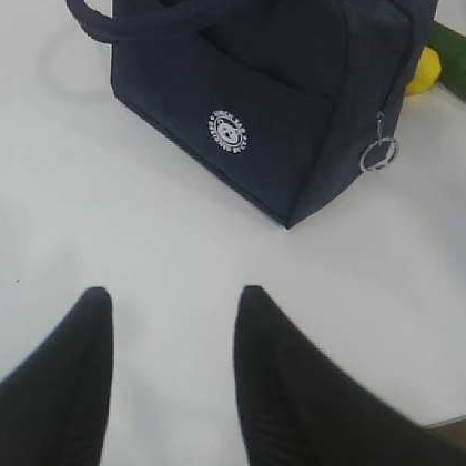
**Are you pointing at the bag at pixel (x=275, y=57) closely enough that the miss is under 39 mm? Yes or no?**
No.

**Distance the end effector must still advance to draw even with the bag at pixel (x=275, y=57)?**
225 mm.

